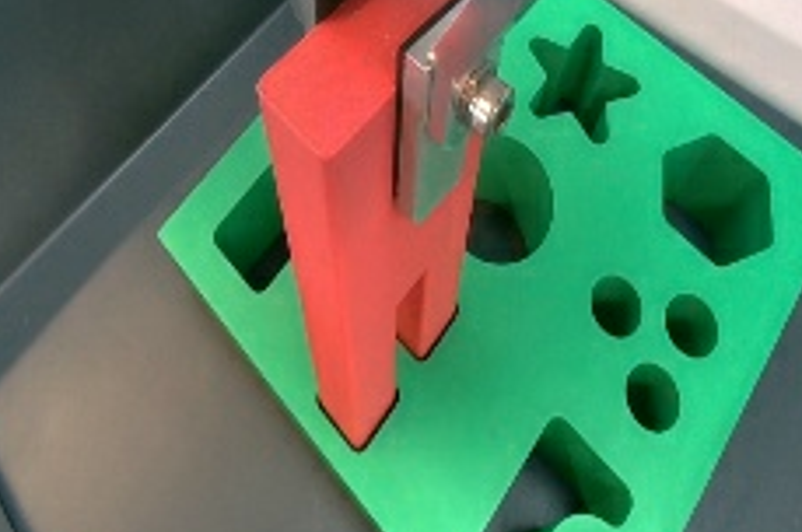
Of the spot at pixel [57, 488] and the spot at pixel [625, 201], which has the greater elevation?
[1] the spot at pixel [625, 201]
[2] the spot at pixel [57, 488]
1

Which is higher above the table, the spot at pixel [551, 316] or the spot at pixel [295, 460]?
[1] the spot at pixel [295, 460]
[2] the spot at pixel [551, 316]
2

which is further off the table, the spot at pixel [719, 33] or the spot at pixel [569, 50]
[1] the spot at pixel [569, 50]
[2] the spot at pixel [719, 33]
2

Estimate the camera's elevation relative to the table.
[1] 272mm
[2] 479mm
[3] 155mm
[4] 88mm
1

